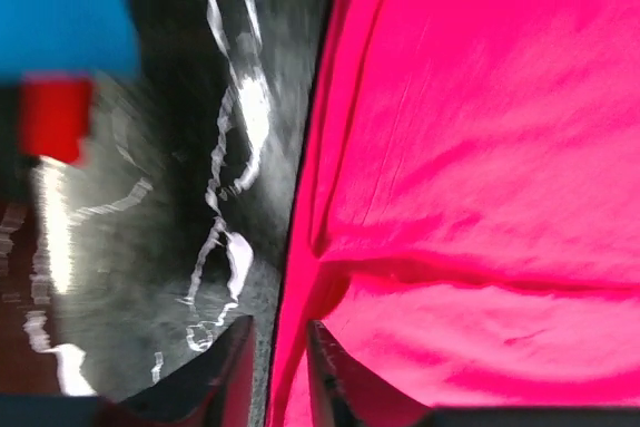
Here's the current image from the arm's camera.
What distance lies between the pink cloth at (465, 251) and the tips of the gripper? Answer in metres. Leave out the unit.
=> 0.084
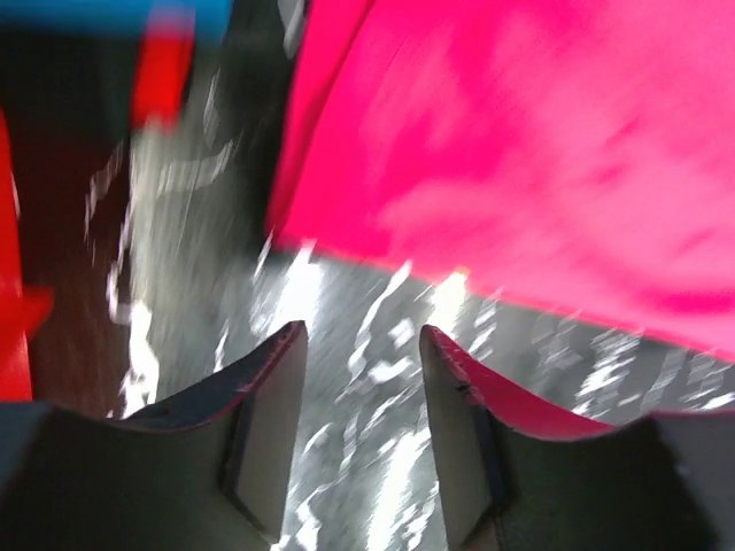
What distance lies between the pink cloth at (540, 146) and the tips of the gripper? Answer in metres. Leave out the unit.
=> 0.109
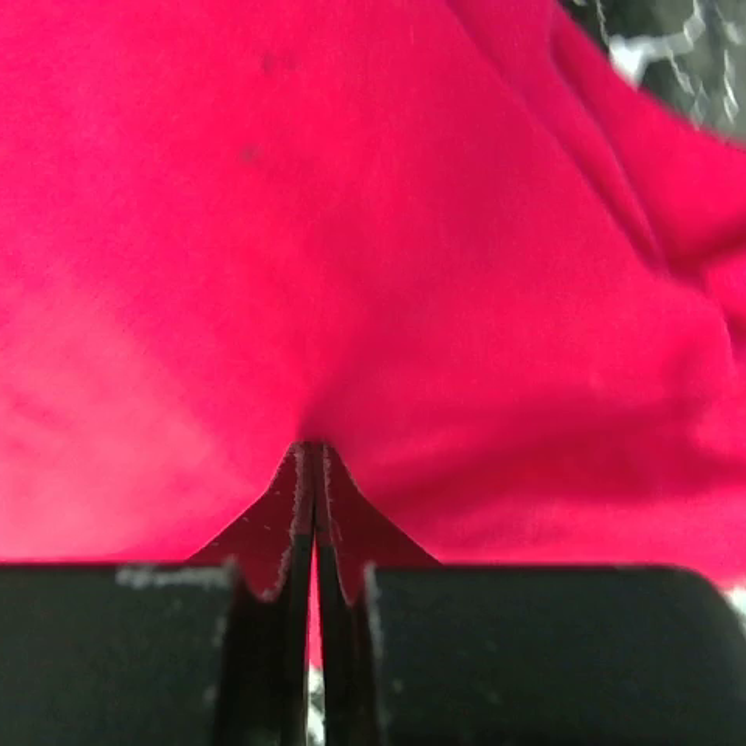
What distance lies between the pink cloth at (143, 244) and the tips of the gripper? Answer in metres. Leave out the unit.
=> 0.064
